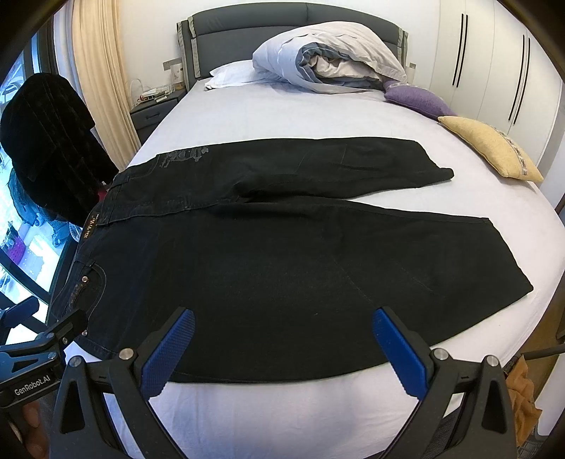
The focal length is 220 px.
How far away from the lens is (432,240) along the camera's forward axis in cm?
19.9

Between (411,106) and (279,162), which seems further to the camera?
(411,106)

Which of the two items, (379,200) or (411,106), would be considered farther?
(411,106)

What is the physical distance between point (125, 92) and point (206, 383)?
1.940m

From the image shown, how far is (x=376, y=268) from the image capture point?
0.180 meters

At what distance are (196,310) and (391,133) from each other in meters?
0.460

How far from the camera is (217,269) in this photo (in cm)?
18.0

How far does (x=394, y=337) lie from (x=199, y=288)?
0.484 feet

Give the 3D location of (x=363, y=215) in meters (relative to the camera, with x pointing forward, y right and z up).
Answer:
(0.218, 0.086, 0.030)

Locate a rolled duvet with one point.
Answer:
[328, 57]

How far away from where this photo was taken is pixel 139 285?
6.59 inches

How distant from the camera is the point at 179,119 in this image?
409mm

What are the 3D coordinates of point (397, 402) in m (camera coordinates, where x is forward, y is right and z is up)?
(0.110, 0.084, -0.116)

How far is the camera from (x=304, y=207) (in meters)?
0.224

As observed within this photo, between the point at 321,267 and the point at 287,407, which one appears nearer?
the point at 287,407

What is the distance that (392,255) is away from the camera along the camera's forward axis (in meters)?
0.188

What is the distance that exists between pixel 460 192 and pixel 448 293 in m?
0.210

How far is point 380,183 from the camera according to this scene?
0.255 meters
